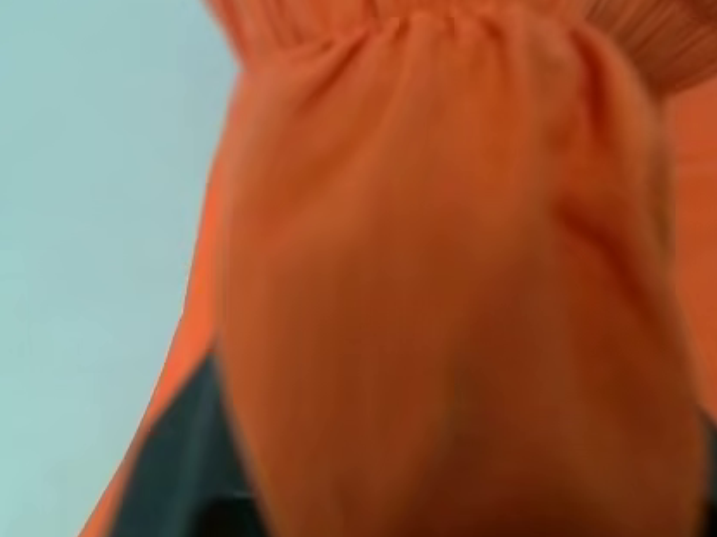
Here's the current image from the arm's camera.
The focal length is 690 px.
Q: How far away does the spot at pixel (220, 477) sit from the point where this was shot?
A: It's 6.4 cm away.
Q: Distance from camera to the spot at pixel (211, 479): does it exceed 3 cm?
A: Yes
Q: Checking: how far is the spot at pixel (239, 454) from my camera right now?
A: About 6.6 cm from the camera.
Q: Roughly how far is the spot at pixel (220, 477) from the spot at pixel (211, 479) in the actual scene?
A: My estimate is 0.1 cm.
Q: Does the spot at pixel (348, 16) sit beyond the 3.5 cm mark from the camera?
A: Yes
